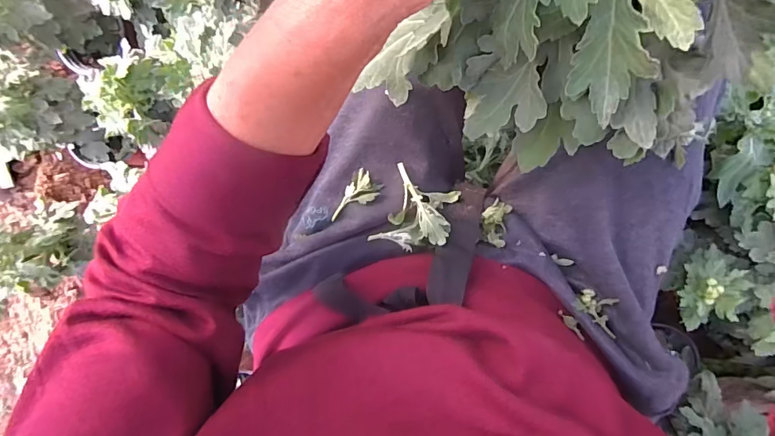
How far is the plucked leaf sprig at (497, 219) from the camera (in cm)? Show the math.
Edge pixels: (498, 197), (489, 244)
Real size ~ 4.3 cm
Size in the image = sqrt((498 - 489)**2 + (244 - 197)**2) = 48 px
Focal length ~ 450 px
Depth = focal length * real size / size in the image = 450 * 4.3 / 48 = 40.3 cm
